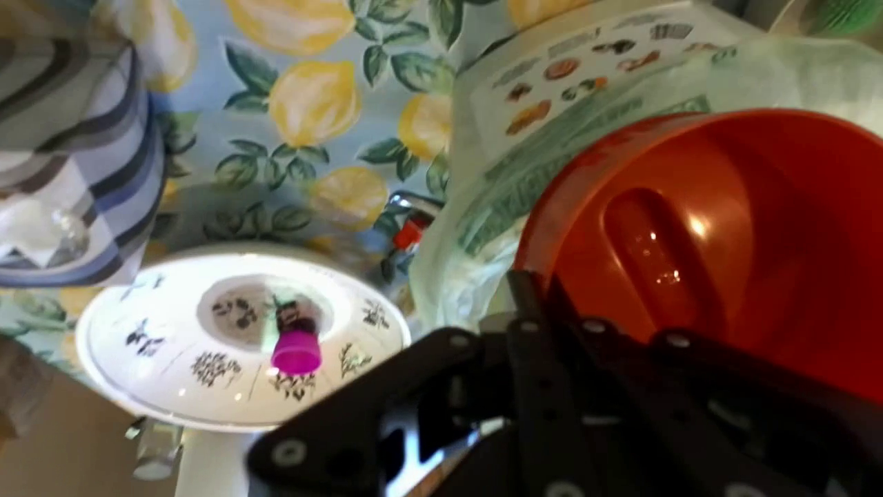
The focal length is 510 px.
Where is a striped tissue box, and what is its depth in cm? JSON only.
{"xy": [81, 143], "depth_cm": 28.8}
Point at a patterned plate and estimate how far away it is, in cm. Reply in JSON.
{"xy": [170, 333], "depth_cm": 57.9}
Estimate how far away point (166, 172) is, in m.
0.441
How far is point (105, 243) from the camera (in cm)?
32.3
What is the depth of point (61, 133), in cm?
27.7
